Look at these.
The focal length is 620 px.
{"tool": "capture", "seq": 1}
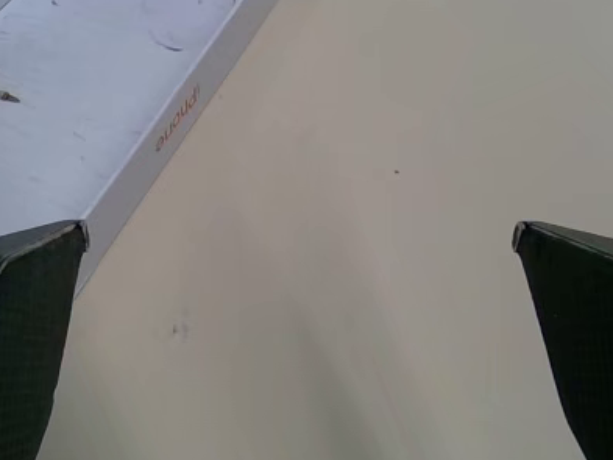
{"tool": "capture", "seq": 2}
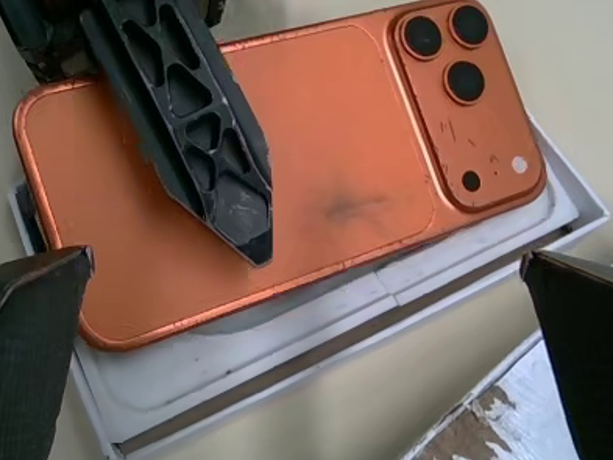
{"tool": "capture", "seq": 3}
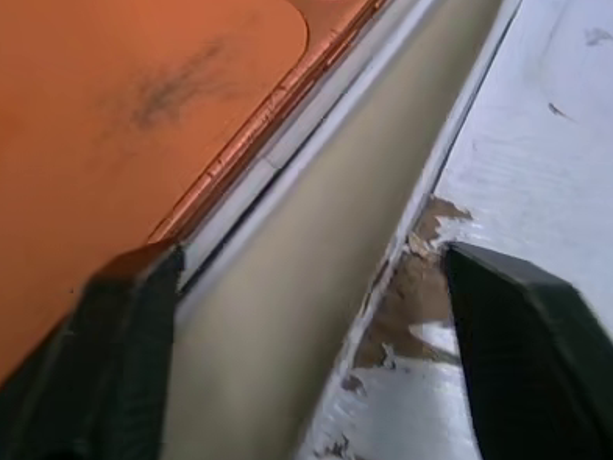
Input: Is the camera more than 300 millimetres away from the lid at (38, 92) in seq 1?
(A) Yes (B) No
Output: (B) No
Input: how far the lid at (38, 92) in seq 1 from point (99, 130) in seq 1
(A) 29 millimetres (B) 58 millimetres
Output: (A) 29 millimetres
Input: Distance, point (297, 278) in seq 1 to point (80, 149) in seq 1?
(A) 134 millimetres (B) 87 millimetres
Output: (B) 87 millimetres
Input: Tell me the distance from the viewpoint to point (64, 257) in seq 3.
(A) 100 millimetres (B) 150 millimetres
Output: (A) 100 millimetres
